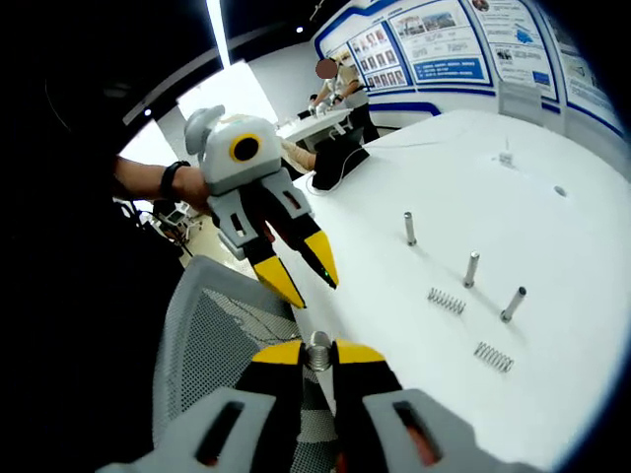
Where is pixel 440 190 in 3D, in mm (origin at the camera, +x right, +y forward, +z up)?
(253, 372, 112)

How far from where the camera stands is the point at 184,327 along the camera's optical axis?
0.623 ft

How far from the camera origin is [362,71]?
2550 millimetres

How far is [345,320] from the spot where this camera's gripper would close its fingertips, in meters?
0.148

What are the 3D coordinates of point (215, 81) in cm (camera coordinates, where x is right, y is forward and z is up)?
(-206.0, 277.5, 322.8)

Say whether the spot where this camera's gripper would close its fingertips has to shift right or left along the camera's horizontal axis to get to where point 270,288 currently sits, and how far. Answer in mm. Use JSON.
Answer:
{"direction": "left", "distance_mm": 43}

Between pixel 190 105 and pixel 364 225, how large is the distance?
14.903 ft

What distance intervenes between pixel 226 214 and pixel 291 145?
111.9 centimetres

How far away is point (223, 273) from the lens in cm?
27.8

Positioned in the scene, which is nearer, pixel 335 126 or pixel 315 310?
pixel 315 310

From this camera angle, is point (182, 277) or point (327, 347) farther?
point (182, 277)

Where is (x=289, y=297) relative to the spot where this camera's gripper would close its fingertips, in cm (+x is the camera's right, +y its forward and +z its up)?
(-2.7, 2.6, 2.2)

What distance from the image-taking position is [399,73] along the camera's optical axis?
6.508ft

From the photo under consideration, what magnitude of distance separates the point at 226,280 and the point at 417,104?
10.301ft

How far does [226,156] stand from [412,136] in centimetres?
73.5

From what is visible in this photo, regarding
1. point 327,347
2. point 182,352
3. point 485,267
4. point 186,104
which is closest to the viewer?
point 327,347

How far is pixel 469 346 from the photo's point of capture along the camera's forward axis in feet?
0.541

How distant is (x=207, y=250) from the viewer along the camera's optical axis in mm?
2625

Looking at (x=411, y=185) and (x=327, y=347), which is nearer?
(x=327, y=347)

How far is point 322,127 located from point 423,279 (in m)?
2.012

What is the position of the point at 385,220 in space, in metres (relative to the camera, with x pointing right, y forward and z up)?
(0.126, 0.377, 0.045)

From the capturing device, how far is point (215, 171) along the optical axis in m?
0.151

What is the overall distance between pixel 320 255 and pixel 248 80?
4.553 metres

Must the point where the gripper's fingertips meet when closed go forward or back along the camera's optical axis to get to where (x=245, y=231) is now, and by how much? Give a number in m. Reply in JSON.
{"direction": "forward", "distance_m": 0.041}

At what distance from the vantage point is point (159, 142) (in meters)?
2.968

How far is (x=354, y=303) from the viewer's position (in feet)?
0.915

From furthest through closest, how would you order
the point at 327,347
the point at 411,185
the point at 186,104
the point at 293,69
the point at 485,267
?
the point at 293,69 → the point at 186,104 → the point at 411,185 → the point at 485,267 → the point at 327,347
